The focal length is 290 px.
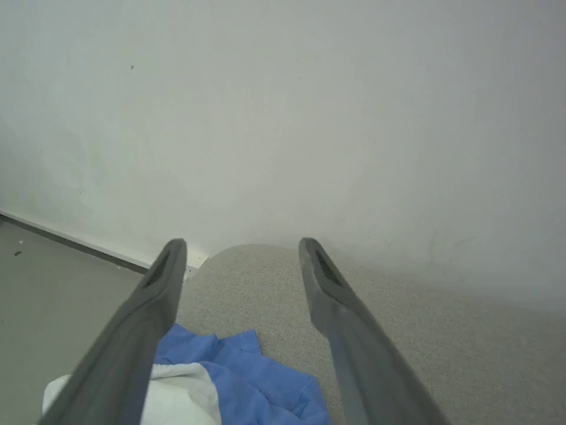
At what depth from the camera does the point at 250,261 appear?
433mm

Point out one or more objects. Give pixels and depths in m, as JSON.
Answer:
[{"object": "wall", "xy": [290, 118], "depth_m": 0.437}]

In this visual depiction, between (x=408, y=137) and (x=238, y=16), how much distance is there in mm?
279

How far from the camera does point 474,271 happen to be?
0.464 m

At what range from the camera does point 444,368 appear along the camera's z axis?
11.33 inches

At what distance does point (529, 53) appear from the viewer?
30.4 cm

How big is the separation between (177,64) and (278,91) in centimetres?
18.0

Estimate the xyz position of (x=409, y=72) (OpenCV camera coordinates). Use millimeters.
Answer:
(148, -165, 352)

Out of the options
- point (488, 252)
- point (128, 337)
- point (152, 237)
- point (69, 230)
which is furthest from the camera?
point (69, 230)

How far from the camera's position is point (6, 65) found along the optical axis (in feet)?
2.006

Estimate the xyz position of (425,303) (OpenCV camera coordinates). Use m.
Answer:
(0.170, 0.109, 0.368)

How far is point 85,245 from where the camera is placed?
38.06 inches

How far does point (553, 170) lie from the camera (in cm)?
35.5

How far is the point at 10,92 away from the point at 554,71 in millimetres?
1076

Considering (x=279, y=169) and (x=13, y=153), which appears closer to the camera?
(x=279, y=169)

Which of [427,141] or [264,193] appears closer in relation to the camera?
[427,141]

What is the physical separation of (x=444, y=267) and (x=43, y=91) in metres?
0.909

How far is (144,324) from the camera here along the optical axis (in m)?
0.068
